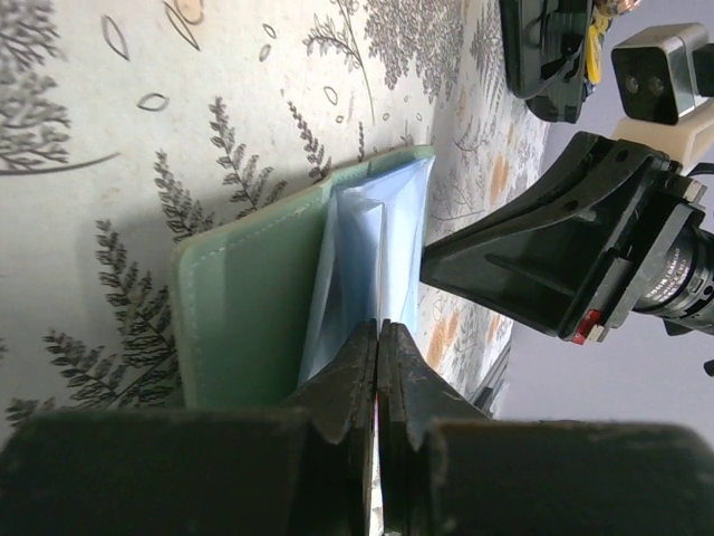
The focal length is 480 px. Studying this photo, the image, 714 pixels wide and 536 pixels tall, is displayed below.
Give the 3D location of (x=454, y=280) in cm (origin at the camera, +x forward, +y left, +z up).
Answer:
(23.7, -4.9, -0.6)

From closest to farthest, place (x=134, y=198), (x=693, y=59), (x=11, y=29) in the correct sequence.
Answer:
(x=11, y=29) < (x=134, y=198) < (x=693, y=59)

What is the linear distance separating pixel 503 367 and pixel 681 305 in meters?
0.546

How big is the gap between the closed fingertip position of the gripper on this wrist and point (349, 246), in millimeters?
29

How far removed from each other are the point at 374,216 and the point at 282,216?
0.132ft

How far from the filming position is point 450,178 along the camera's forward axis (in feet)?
0.936

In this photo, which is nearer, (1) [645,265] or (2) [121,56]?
(2) [121,56]

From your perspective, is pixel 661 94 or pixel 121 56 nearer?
pixel 121 56

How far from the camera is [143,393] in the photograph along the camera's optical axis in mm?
105

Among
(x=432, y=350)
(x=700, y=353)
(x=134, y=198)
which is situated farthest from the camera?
(x=700, y=353)

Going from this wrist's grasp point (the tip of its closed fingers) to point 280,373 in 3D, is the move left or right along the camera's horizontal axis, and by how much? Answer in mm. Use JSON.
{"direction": "left", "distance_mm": 29}

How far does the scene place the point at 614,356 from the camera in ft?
2.436

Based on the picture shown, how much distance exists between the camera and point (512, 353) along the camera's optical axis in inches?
32.29

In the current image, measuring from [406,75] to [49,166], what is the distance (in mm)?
153

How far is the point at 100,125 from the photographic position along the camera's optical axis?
0.280 ft

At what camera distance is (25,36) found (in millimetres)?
73

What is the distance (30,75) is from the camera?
74mm

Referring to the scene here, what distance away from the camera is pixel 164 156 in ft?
0.323

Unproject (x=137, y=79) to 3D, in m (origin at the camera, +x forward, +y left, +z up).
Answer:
(0.090, 0.040, 0.034)

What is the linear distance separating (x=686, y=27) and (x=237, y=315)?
0.796 feet

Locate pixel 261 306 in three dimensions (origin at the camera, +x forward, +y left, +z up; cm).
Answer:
(12.6, 2.5, -1.0)

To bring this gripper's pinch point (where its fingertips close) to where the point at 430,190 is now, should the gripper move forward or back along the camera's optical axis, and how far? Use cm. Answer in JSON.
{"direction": "forward", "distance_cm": 10.4}

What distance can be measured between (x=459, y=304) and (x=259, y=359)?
0.267m

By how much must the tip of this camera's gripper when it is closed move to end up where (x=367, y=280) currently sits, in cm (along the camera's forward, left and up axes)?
(0.9, 0.4, 1.6)

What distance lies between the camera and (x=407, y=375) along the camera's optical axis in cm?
9.6

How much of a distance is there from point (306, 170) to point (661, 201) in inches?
6.88

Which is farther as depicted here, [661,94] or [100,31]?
[661,94]
